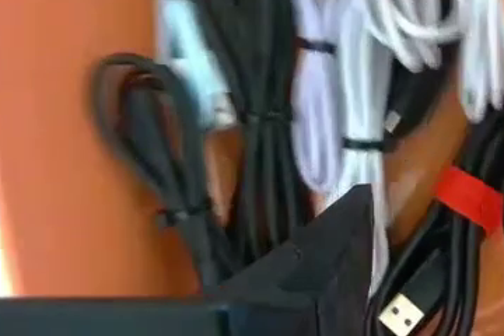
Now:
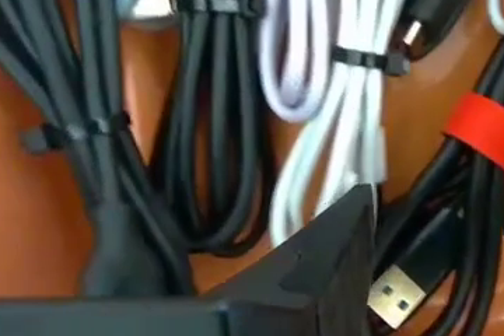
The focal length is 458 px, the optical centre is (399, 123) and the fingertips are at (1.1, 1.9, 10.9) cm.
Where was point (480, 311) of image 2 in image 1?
[466, 325]
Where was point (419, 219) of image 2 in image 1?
[417, 257]
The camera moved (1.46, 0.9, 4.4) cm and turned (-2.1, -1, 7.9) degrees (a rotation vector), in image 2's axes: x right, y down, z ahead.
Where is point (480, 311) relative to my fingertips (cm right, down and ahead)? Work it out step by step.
In image 1: (466, 325)
Lens distortion: small
With the camera's turn undone = (466, 325) rotated by (2.1, 1, -7.9) degrees = (499, 294)
Shift in x = 499 - 480 = 19 px
Pixels from centre = 499 - 399 = 100 px
Depth = (focal length · move right - pixels from centre · move ahead) / shift = (458 · 1.46 - 100 · 4.4) / 19 = (668.68 - 440) / 19 = 228.68 / 19 = 12.0 cm
Right of the camera = (x - centre x) · depth / focal length = (480 - 399) · 12.0 / 458 = 2.1 cm
Down from the camera = (y - centre y) · depth / focal length = (311 - 123) · 12.0 / 458 = 4.9 cm
From the fingertips = (right, down, depth) - fingertips = (2.1, 4.9, 12.0) - (1.1, 1.9, 10.9) = (1.0, 3.0, 1.1) cm
Between the fingers? no
